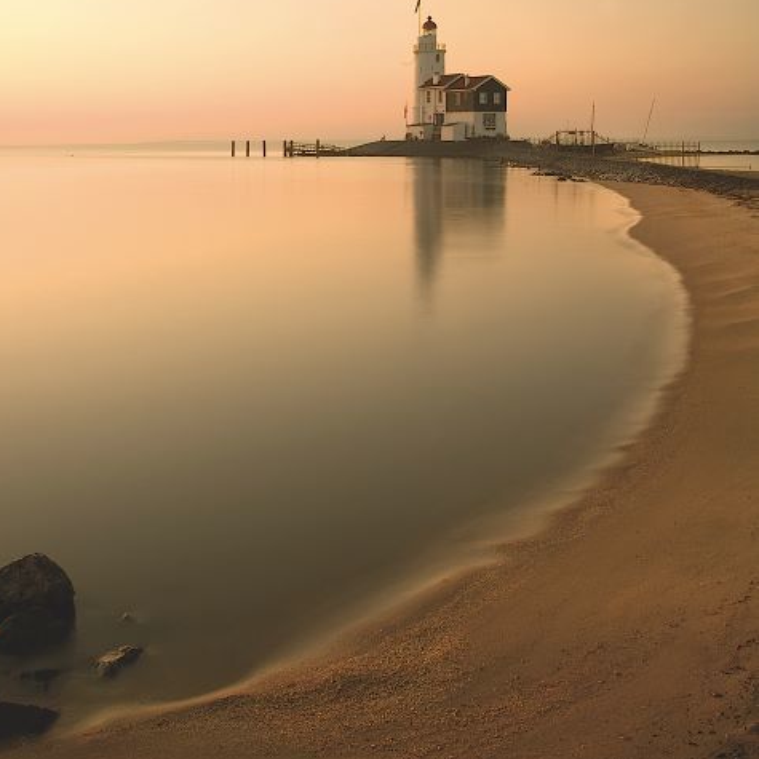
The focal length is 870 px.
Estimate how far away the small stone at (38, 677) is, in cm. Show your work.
Endpoints: (19, 675), (61, 675)
Actual size ≈ 25.4 cm
Apparent size = 61 − 19 = 42 px
Distance from the camera = focal length × actual size ÷ apparent size = 870 × 25.4 ÷ 42 = 526.1 cm
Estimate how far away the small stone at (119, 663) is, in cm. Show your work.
Endpoints: (98, 673), (141, 646)
Actual size ≈ 31.5 cm
Apparent size = √((141 − 98)² + (673 − 646)²) = 51 px
Distance from the camera = focal length × actual size ÷ apparent size = 870 × 31.5 ÷ 51 = 537.4 cm
